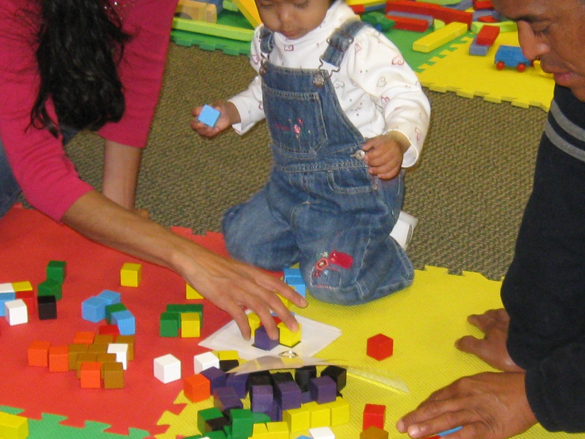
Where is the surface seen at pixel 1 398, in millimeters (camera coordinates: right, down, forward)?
(-493, 303, 1900)

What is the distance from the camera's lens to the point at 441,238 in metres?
2.42

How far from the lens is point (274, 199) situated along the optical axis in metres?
2.34

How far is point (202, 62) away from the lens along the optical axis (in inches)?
132

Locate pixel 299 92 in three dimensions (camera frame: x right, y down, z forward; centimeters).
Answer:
(1, -25, 217)

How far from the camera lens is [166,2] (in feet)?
7.61

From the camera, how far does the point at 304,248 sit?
7.35ft

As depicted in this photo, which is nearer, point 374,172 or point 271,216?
point 374,172

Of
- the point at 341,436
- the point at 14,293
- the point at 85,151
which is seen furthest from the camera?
the point at 85,151

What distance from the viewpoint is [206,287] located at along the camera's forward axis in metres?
1.85

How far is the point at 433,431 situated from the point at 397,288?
0.55 meters

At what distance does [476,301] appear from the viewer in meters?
2.20

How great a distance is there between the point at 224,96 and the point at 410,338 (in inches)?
49.9

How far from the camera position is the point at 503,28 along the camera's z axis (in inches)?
143

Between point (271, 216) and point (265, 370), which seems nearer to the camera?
point (265, 370)

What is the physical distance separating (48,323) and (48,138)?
35 centimetres

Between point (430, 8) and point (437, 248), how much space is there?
153cm

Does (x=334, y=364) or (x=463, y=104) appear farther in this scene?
(x=463, y=104)

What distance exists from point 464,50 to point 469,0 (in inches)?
19.4

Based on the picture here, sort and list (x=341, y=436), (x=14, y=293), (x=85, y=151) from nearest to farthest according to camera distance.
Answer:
(x=341, y=436)
(x=14, y=293)
(x=85, y=151)

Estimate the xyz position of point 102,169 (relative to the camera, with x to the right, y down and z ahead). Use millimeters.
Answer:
(-464, -124, 2706)

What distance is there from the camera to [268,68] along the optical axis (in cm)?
221

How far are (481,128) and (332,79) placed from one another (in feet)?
3.00
